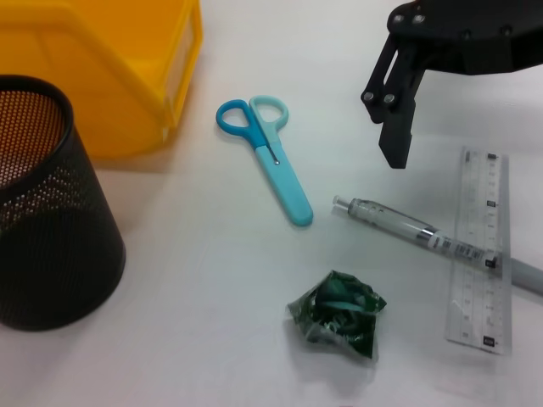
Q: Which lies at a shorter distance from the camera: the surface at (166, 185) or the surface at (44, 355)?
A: Pretty sure it's the surface at (44, 355).
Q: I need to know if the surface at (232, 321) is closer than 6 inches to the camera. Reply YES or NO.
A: NO
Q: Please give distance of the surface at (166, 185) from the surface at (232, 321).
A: Roughly 4.4 inches in a straight line.
